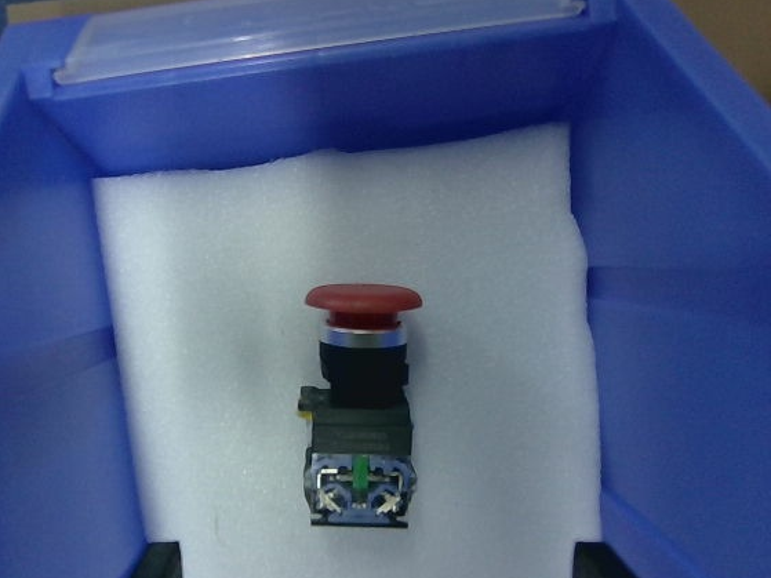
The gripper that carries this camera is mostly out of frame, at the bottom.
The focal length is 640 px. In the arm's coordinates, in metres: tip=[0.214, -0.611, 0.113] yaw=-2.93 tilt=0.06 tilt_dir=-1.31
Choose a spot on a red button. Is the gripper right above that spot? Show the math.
Red button: pixel (355, 305)
Spot straight below the gripper: (373, 492)
Offset right in the image ~ -0.004 m
Offset up in the image ~ 0.061 m
Image right, in the arm's axes = (cos(yaw), sin(yaw)) = (cos(-2.93), sin(-2.93)) = (-0.978, -0.210)
Image up, in the arm's axes = (-sin(yaw), cos(yaw)) = (0.210, -0.978)
Move = offset right * image right + offset up * image up = -0.004 * (-0.978, -0.210) + 0.061 * (0.210, -0.978) = (0.017, -0.059) m
New position = tip + move = (0.214, -0.611) + (0.017, -0.059) = (0.231, -0.670) m
Distance to move = sqrt(0.017**2 + (-0.059)**2) = 0.061 m
Lined up (within 0.02 m)? 0.061 >= 0.02, so no
